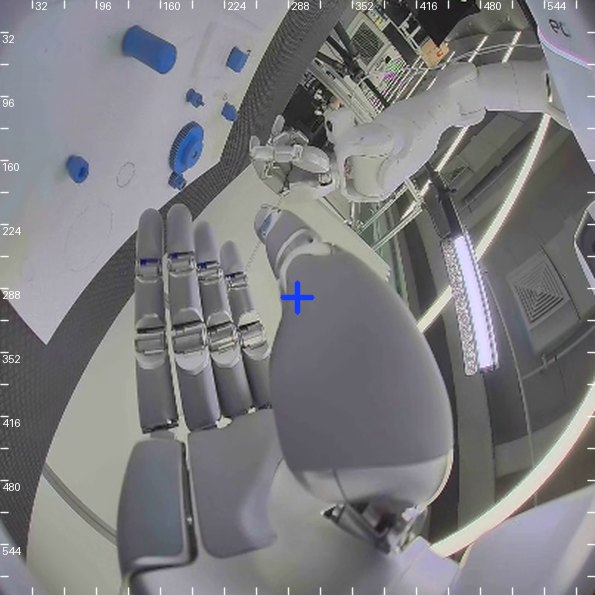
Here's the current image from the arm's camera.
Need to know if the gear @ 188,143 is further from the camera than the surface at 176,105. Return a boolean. true
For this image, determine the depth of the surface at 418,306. 90.6 inches
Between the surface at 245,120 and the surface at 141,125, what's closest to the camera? the surface at 141,125
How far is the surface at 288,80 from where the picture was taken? 16.9 inches
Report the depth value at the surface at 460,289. 20.7 inches
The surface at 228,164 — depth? 18.1 inches
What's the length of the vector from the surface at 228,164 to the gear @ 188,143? 11.2 inches
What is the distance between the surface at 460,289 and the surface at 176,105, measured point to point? 30.3 inches
